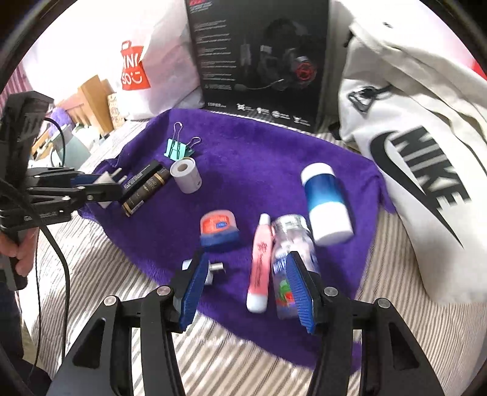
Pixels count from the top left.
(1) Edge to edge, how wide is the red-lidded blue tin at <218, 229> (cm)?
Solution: It measures about 3.3 centimeters.
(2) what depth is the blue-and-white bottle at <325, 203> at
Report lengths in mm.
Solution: I'd estimate 150 millimeters.
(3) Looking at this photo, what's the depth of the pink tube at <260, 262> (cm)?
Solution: 15.0 centimeters from the camera.
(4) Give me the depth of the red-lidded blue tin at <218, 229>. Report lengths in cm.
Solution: Around 16.1 centimeters.
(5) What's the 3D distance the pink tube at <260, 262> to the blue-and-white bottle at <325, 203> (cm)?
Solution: About 7.4 centimeters.
